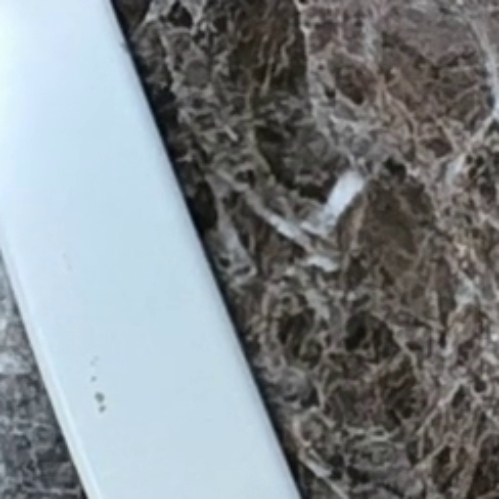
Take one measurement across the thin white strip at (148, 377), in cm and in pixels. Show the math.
True span ≈ 2.9 cm
Endpoints: (56, 414), (240, 342)
Span in pixels = √((240 − 56)² + (414 − 342)²) = 198 px
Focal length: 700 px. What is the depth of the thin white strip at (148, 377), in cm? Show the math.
Depth = focal length × true span ÷ span in pixels = 700 × 2.9 ÷ 198 = 10.3 cm
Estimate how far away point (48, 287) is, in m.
0.098
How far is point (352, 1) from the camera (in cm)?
10.9
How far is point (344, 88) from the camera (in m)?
0.107
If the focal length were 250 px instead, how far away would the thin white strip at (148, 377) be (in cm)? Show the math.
Depth = focal length × true span ÷ span in pixels = 250 × 2.9 ÷ 198 = 3.7 cm
